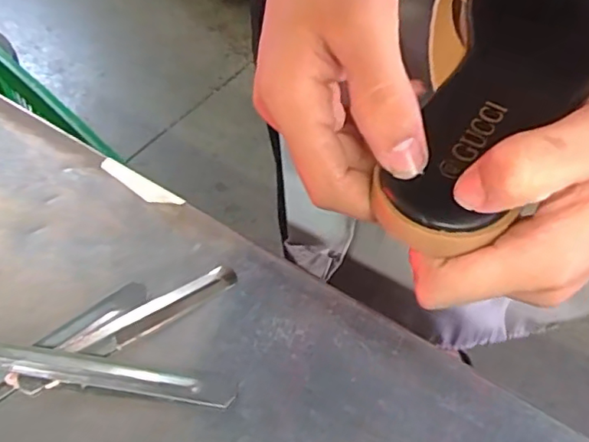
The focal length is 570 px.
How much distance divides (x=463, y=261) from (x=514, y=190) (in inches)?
1.43

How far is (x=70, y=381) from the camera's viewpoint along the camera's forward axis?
213mm

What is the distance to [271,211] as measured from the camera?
1.254m

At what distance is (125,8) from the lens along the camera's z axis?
1847 mm

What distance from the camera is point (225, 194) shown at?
51.20 inches

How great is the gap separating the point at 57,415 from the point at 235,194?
3.603 ft

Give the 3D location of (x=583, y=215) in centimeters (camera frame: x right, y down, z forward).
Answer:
(10.2, -0.2, 19.9)

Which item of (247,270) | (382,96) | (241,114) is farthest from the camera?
(241,114)

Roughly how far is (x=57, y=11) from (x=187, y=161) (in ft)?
2.772

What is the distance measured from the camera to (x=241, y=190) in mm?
1300

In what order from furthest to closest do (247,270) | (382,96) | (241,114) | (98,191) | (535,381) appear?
(241,114)
(535,381)
(98,191)
(247,270)
(382,96)

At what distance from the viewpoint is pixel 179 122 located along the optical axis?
4.755 feet

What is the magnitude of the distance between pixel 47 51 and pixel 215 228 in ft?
5.273

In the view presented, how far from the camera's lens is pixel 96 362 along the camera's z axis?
0.714 ft

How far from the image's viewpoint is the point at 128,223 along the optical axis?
0.862 feet

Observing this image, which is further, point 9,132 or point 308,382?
point 9,132

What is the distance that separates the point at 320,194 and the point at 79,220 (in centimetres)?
11.5

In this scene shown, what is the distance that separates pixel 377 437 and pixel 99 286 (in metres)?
0.128

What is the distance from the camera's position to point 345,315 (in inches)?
9.13

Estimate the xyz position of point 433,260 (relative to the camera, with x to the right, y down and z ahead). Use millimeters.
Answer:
(52, 15, 214)

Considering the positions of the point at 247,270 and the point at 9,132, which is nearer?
the point at 247,270

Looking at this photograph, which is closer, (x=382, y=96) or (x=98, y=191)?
(x=382, y=96)

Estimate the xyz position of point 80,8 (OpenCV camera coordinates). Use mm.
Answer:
(-674, -668, 1841)
